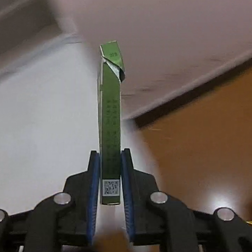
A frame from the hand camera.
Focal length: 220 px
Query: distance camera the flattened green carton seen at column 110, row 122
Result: Somewhere near 11.3 centimeters.
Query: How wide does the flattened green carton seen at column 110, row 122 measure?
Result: Something like 1.2 centimeters.
